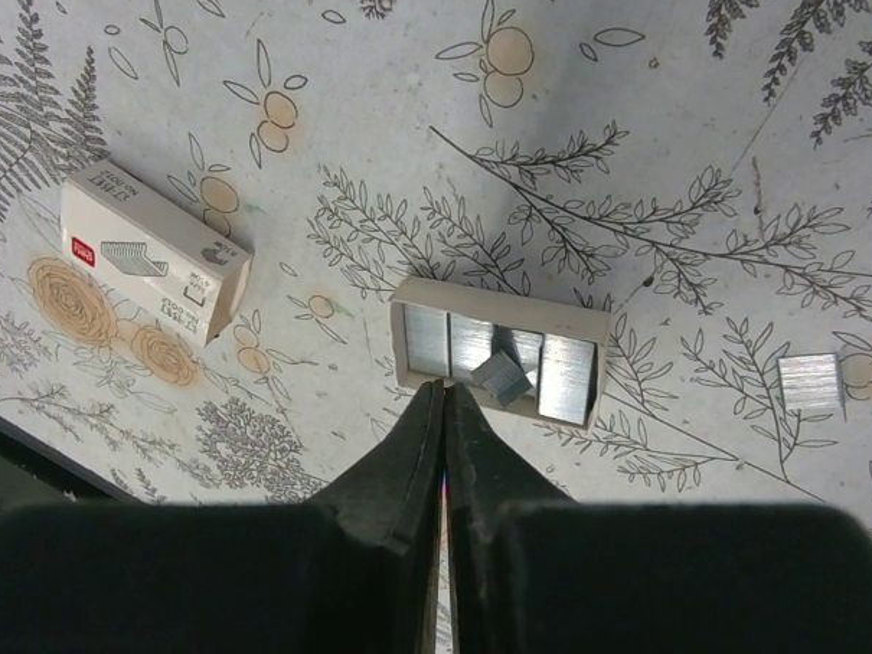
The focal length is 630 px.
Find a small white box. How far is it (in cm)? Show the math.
Position in the image: (134, 239)
Opposite edges: (62, 193), (236, 309)
Span in pixels = √((236 - 62)² + (309 - 193)²) = 209 px
Actual span ≈ 5.8 cm
Depth = focal length · actual span / span in pixels = 630 · 5.8 / 209 = 17.5 cm
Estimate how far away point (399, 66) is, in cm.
13.9
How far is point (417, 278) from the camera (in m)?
0.17
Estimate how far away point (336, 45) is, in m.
0.14
